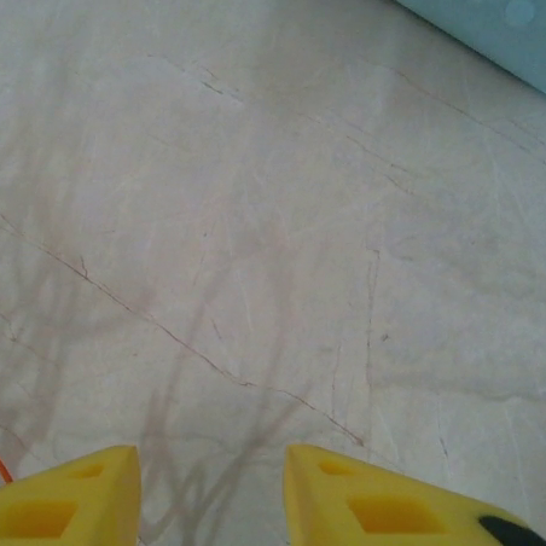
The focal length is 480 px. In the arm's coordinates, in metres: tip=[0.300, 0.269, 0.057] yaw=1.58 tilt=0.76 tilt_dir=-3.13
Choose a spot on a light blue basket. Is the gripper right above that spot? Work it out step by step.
Light blue basket: at (540, 39)
Going straight down, the gripper lands at: (211, 460)
Gap right in the picture ≈ 0.102 m
Gap up in the picture ≈ 0.121 m
Picture right, in the arm's axes = (cos(yaw), sin(yaw)) = (cos(1.58), sin(1.58)) = (-0.009, 1.000)
Picture up, in the arm's axes = (-sin(yaw), cos(yaw)) = (-1.000, -0.009)
Move = gap right * picture right + gap up * picture up = 0.102 * (-0.009, 1.000) + 0.121 * (-1.000, -0.009) = (-0.122, 0.101) m
Target = tip + move = (0.300, 0.269) + (-0.122, 0.101) = (0.178, 0.370) m
Length of the move = sqrt((-0.122)^2 + 0.101^2) = 0.158 m
Lined up (within 0.02 m)? 0.158 >= 0.02, so no
